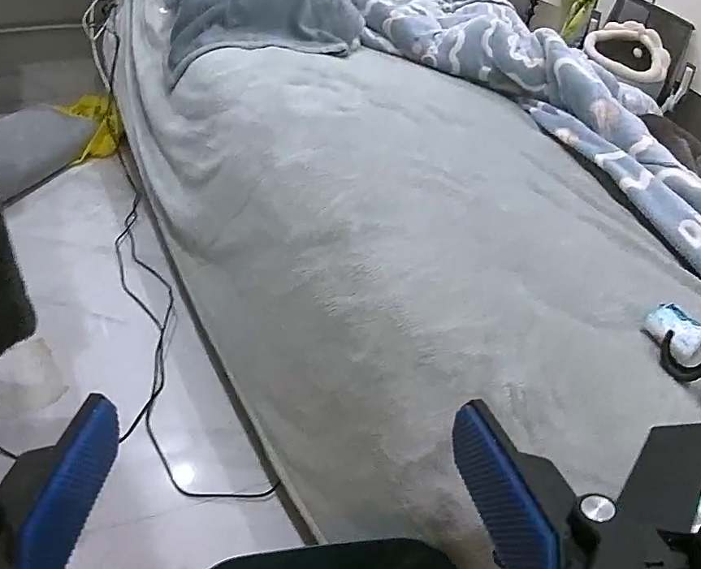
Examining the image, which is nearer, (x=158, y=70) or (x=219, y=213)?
(x=219, y=213)

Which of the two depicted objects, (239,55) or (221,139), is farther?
(239,55)

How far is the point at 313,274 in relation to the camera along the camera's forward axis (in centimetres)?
48.4

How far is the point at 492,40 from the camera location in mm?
959

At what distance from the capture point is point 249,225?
59.0 cm

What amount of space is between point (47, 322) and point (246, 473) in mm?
438

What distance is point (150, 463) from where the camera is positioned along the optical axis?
625 mm

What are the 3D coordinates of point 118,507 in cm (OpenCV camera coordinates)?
(-29.5, 29.9, 55.8)

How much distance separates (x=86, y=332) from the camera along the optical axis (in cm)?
76.1

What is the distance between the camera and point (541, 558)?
7.1 cm

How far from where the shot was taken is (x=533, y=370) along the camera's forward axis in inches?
13.30

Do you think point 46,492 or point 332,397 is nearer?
point 46,492

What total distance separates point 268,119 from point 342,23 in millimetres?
477

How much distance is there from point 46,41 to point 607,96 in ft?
5.162

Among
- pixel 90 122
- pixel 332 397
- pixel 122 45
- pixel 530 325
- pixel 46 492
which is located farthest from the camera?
pixel 90 122

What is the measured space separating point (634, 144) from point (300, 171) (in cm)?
56.0

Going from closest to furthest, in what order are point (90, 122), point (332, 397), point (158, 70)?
point (332, 397)
point (158, 70)
point (90, 122)

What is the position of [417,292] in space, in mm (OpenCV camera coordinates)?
(54, 7, 403)

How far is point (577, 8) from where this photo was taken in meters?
2.311

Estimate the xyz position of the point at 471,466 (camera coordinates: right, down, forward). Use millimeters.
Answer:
(29, 42, 108)

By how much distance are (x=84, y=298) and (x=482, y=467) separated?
2.888ft

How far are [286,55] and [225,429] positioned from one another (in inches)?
24.49

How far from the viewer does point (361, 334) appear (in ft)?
1.400
